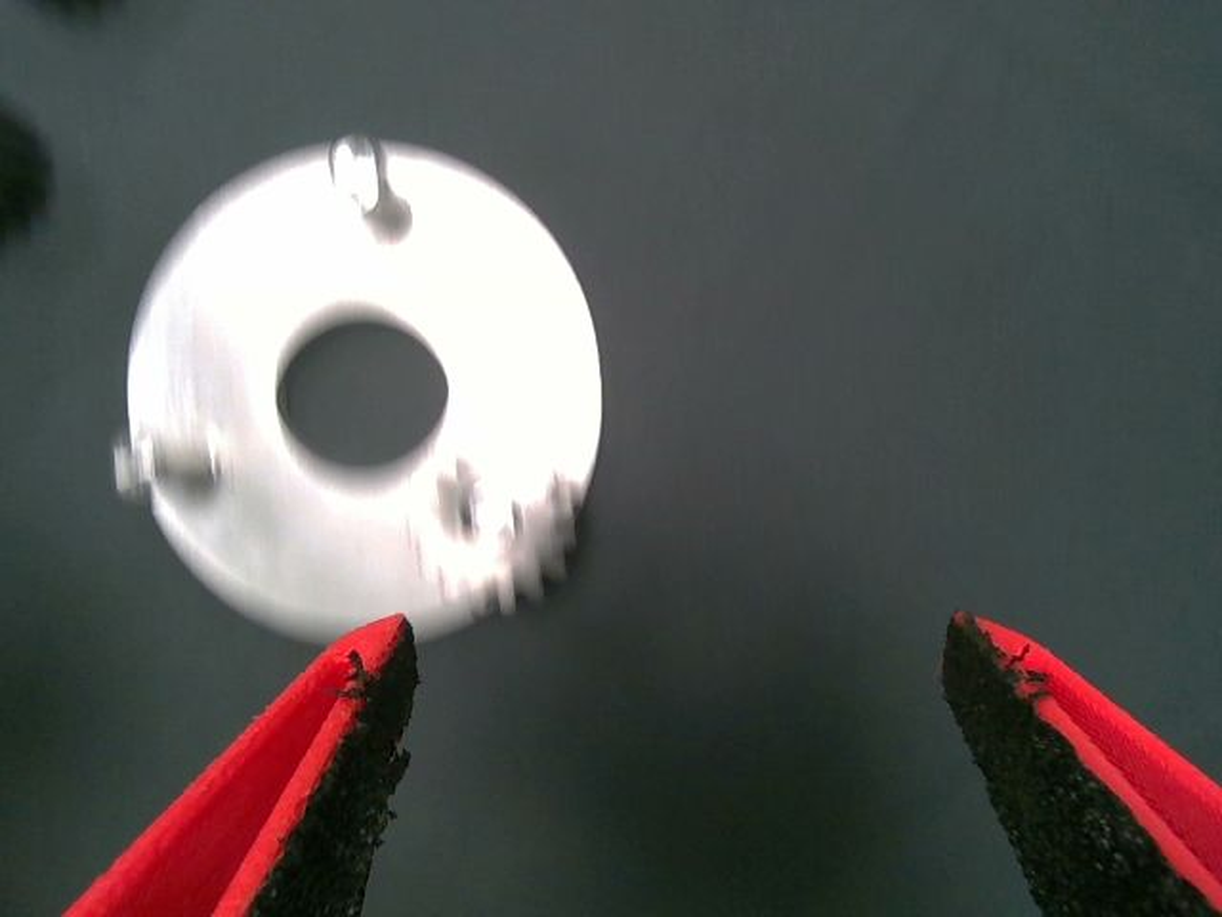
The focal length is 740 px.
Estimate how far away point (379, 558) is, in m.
0.21
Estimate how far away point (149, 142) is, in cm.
21.8
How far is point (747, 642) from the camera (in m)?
0.22
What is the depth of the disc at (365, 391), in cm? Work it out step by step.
Real size ≈ 13.7 cm
Endpoints: (131, 361), (600, 423)
Apparent size = sqrt((600 - 131)^2 + (423 - 361)^2) = 473 px
Distance from the camera = focal length * real size / apparent size = 740 * 13.7 / 473 = 21.4 cm
